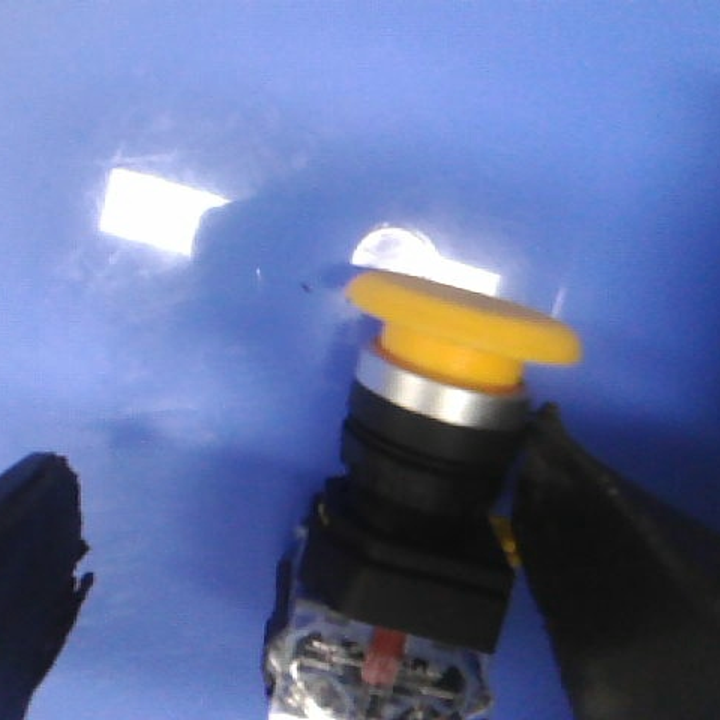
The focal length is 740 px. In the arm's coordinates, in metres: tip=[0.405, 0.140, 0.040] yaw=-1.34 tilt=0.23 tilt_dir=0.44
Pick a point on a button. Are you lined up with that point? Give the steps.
Button: pixel (425, 495)
Going straight down, the gripper lands at: (296, 521)
Error right in the picture: about 0.020 m
Error up in the picture: about 0.009 m
Picture right, in the arm's axes = (cos(yaw), sin(yaw)) = (cos(-1.34), sin(-1.34)) = (0.229, -0.973)
Picture up, in the arm's axes = (-sin(yaw), cos(yaw)) = (0.973, 0.229)
Move = error right * picture right + error up * picture up = 0.020 * (0.229, -0.973) + 0.009 * (0.973, 0.229) = (0.013, -0.017) m
New position = tip + move = (0.405, 0.140) + (0.013, -0.017) = (0.418, 0.123) m
Length of the move = sqrt(0.013^2 + (-0.017)^2) = 0.021 m
Lined up (within 0.02 m)? 0.021 >= 0.02, so no
